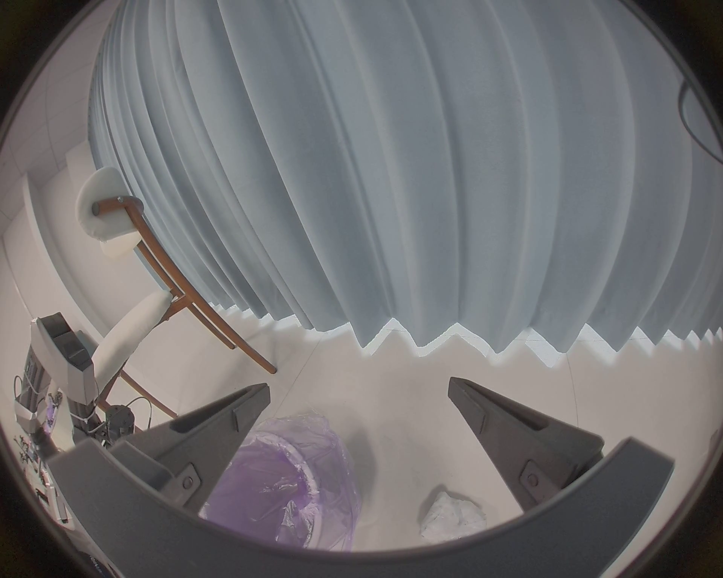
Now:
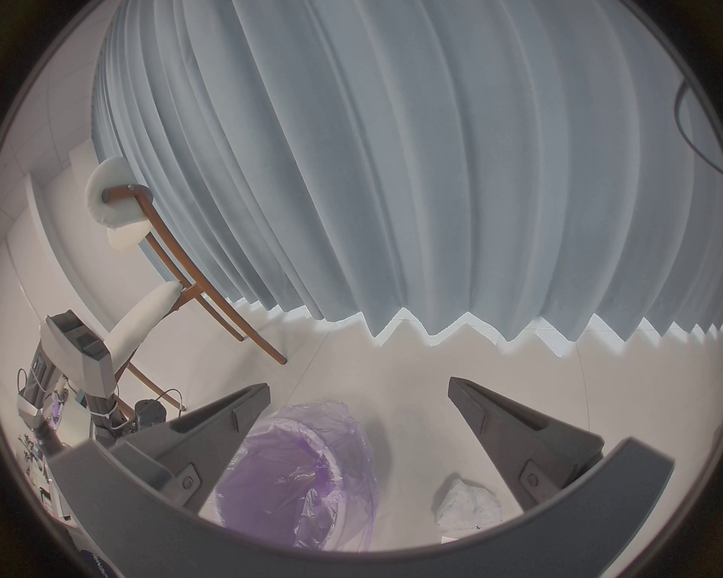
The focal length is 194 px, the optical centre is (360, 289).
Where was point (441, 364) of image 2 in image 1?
[430, 375]
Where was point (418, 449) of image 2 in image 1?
[404, 461]
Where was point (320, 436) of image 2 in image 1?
[299, 451]
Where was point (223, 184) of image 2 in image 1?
[212, 194]
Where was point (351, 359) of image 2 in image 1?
[340, 370]
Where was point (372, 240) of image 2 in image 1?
[358, 252]
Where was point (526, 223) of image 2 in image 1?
[513, 235]
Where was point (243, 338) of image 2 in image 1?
[234, 346]
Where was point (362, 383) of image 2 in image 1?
[350, 394]
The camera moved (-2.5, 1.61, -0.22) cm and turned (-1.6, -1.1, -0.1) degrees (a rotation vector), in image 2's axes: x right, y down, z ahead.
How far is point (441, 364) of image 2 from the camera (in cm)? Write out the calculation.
In image 1: (430, 375)
Lens distortion: too large to triangulate
Estimated depth ≈ 48.4 cm
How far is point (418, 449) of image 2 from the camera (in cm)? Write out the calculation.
In image 1: (404, 461)
Lens distortion: too large to triangulate
Estimated depth ≈ 34.3 cm
